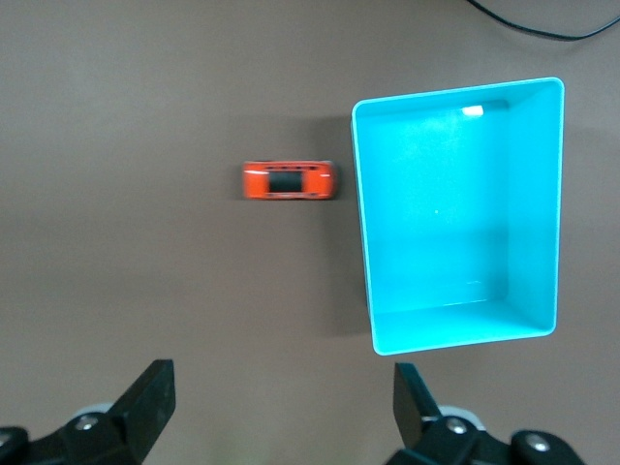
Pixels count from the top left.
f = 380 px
fingertips—the bus located at (290, 180) distance? Measure in mm. Roughly is fine.
348
